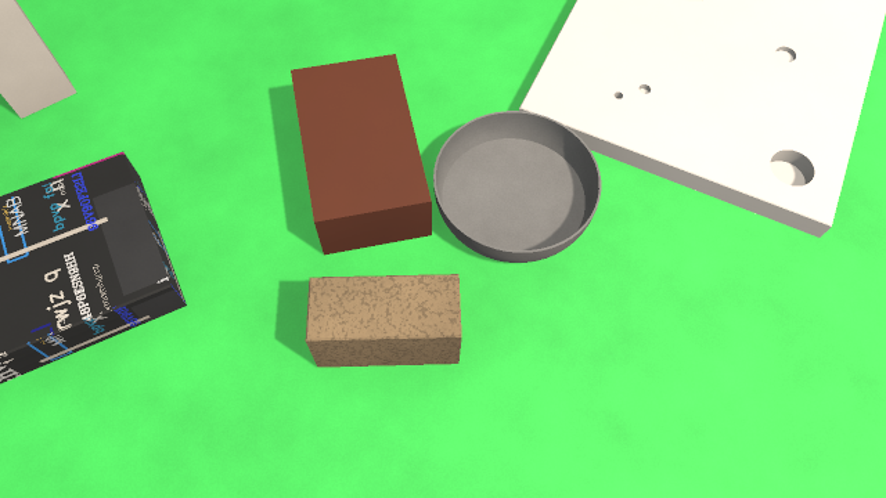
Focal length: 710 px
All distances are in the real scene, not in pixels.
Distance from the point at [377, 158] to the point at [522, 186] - 7.5 centimetres
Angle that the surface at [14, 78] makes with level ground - 90°
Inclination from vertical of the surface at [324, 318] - 90°
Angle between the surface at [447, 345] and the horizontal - 90°
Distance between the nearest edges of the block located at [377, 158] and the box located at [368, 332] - 2.7 centimetres
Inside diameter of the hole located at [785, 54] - 1.1 centimetres
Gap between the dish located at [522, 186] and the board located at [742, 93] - 0.5 centimetres
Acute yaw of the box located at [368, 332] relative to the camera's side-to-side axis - 2°
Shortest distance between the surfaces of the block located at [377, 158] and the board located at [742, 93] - 5.7 centimetres
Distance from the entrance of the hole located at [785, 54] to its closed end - 0.3 centimetres
